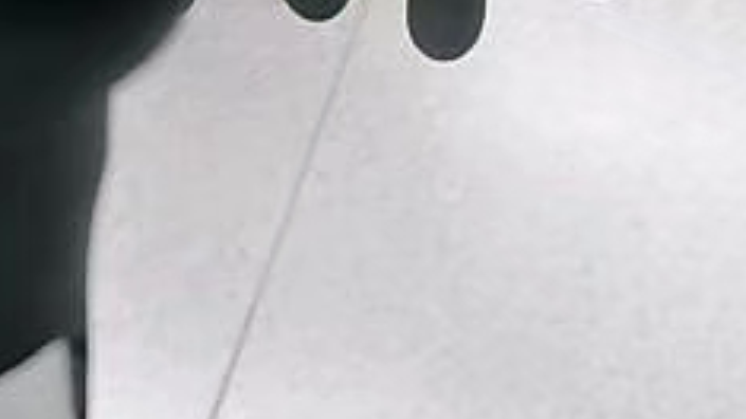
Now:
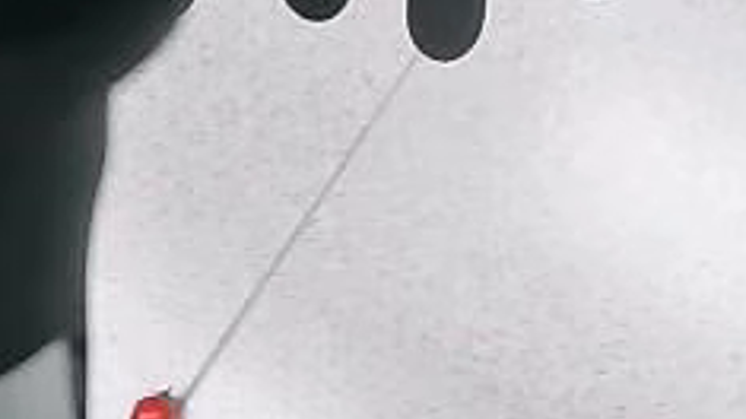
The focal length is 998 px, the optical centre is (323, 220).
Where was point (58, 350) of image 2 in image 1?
on the gripper
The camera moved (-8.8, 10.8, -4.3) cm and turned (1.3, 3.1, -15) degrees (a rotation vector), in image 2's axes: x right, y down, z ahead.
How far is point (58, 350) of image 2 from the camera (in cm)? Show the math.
In image 1: it moves with the camera, so can't triangulate
Estimated depth ≈ 6.8 cm
